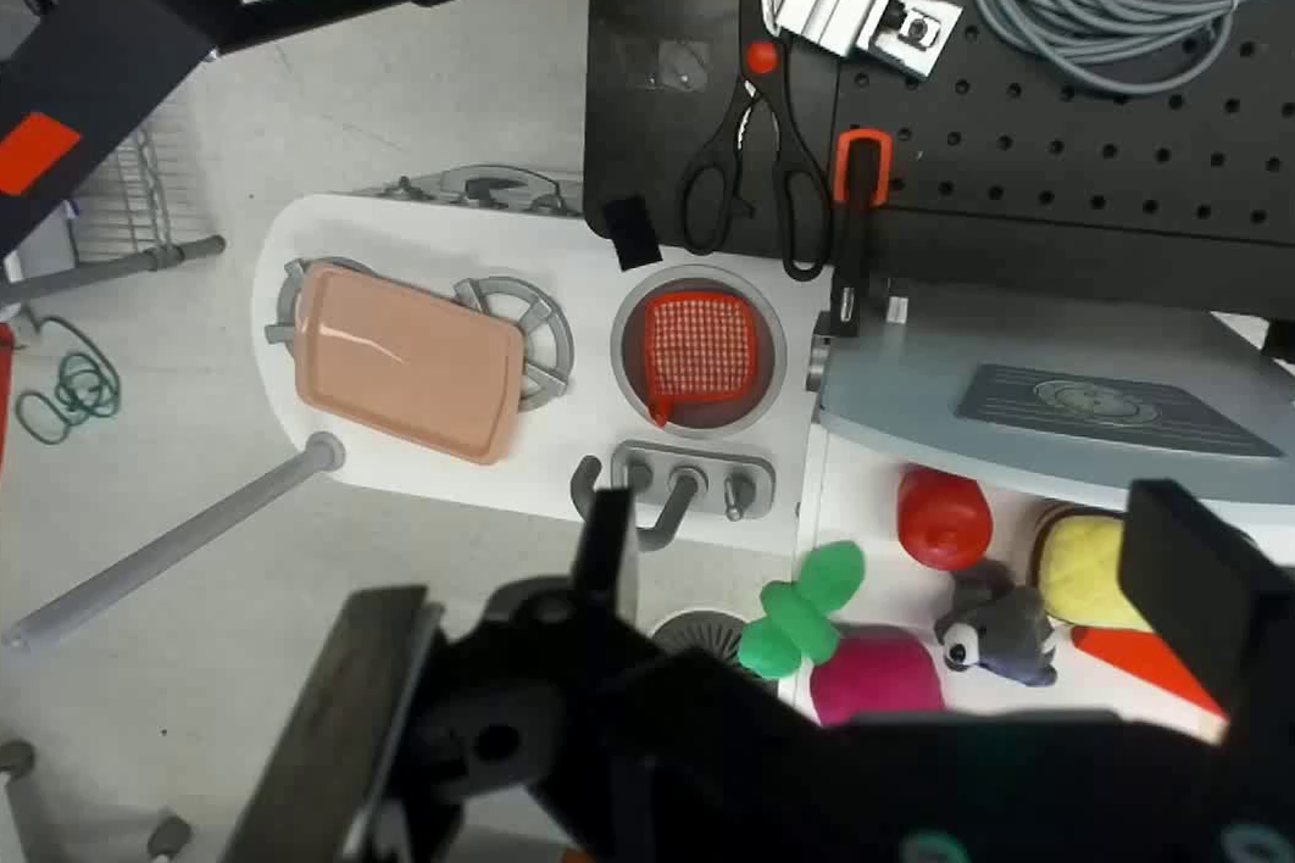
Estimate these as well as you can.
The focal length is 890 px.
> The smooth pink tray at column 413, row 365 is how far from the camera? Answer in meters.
0.853m
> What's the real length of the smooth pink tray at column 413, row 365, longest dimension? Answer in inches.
8.9in
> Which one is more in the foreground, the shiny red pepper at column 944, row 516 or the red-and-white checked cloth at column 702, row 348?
the shiny red pepper
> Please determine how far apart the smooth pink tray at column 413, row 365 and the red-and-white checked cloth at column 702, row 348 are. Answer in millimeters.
276mm
